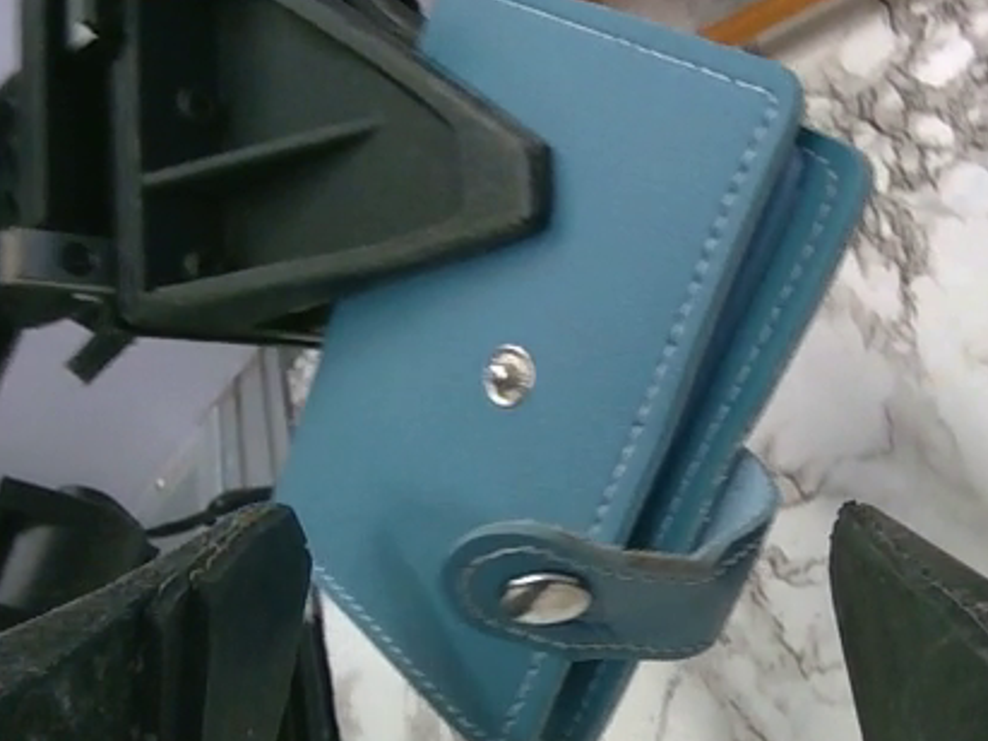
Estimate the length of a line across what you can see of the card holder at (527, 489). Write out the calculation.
Real span: about 10.4 cm
Edges: (454, 726), (673, 33)
Span in pixels = sqrt((673 - 454)^2 + (726 - 33)^2) = 727 px
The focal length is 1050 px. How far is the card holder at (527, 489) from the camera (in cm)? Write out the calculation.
Distance = focal length * real span / span in pixels = 1050 * 10.4 / 727 = 15.0 cm
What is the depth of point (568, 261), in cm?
14.6
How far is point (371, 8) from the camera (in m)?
0.192
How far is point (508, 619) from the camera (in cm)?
14.0
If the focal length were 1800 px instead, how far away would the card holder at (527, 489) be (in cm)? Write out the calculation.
Distance = focal length * real span / span in pixels = 1800 * 10.4 / 727 = 25.7 cm
